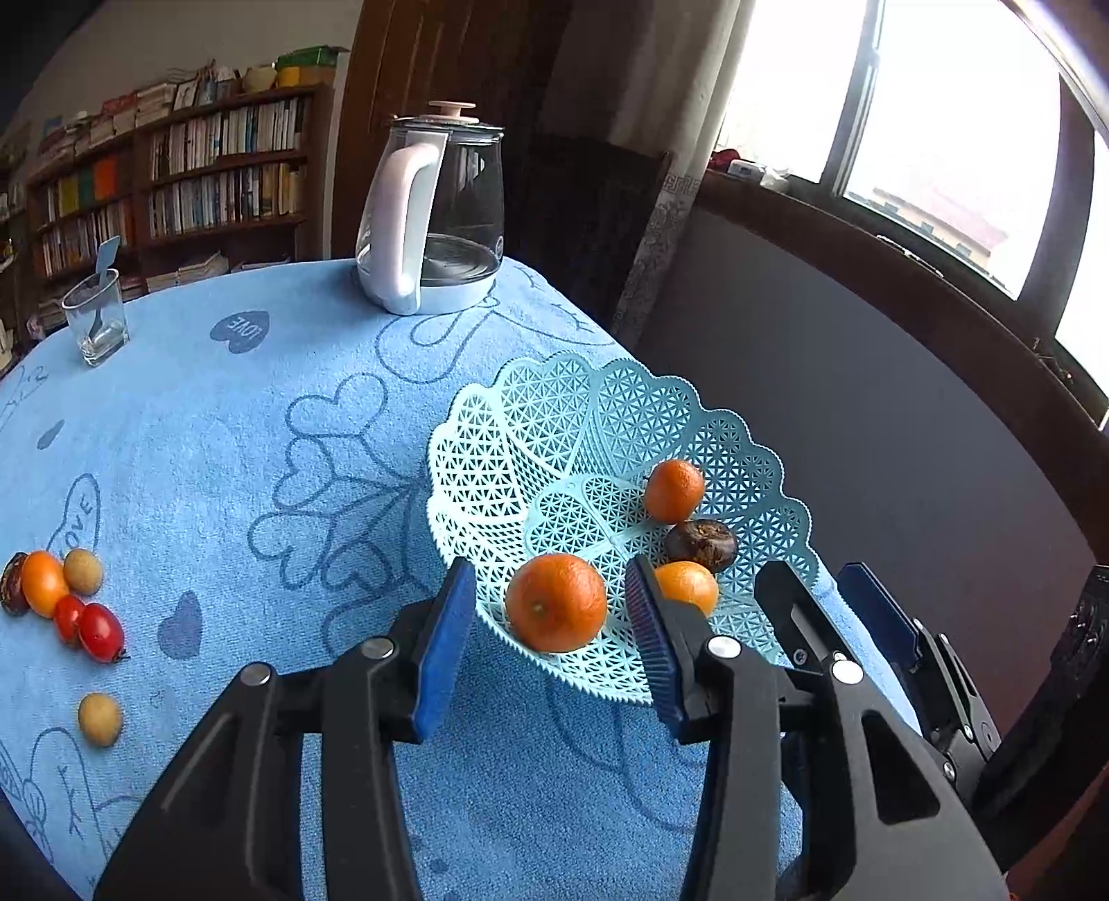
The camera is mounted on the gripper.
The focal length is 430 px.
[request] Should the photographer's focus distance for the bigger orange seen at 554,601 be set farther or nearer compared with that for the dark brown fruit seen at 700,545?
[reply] nearer
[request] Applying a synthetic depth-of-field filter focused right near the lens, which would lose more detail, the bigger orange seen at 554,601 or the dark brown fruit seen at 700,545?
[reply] the dark brown fruit
